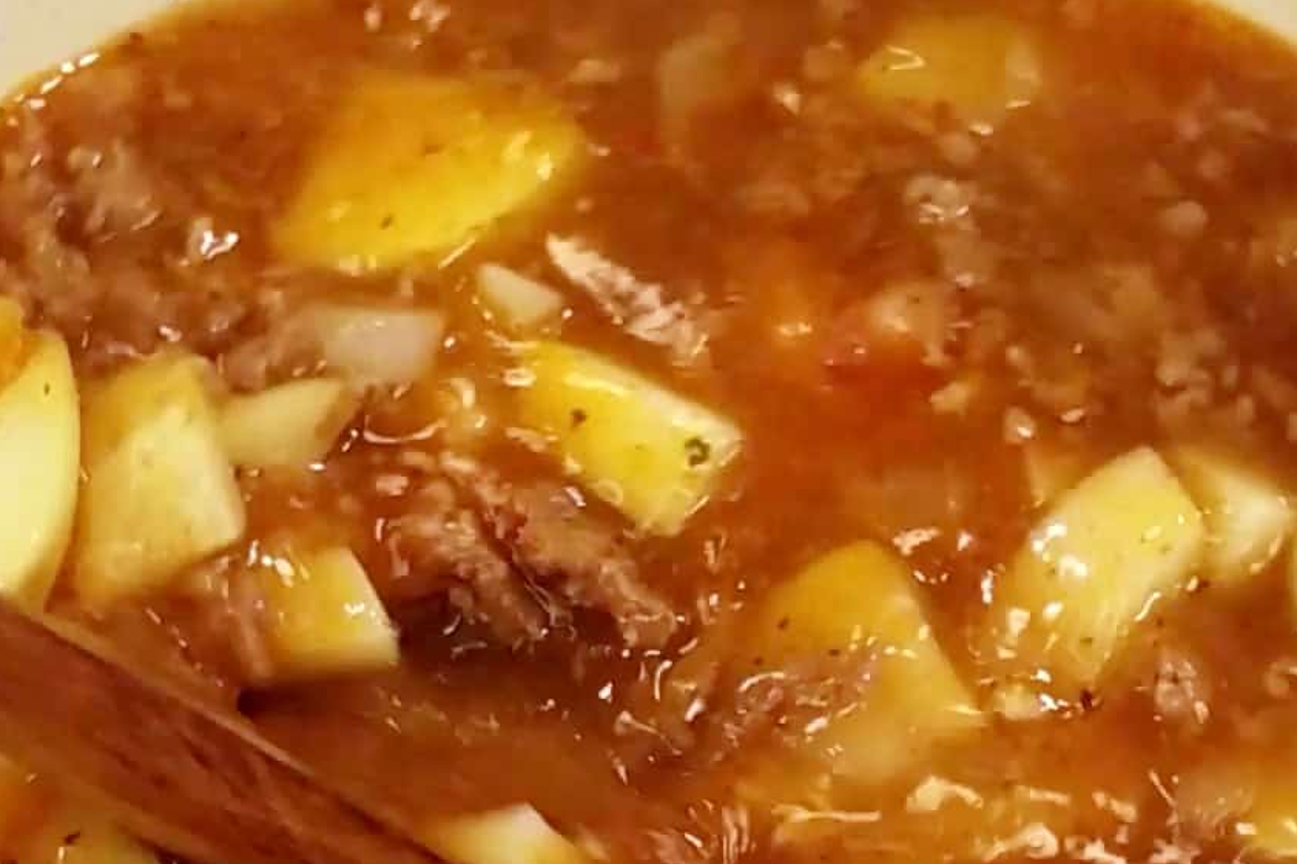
Give me the depth of the point at [1035, 678]. Tell me briefly.
Answer:
About 20.4 inches.
Find the distance between the point at [128, 330] and the diced potato at pixel [423, 170]. Tell me briefly.
Answer:
Best guess: 1.9 inches.
I need the actual distance from the point at [1239, 648] to the point at [475, 182], not the on-screen one. Tell me briefly.
Answer:
About 4.7 inches, straight-line.
Tell me the distance from the viewpoint to the point at [1239, 648]. Answer in a sentence.
Answer:
It's 20.6 inches away.
What is the distance between the camera and the diced potato at pixel [423, 170]? Tell me briefly.
Answer:
22.5 inches.
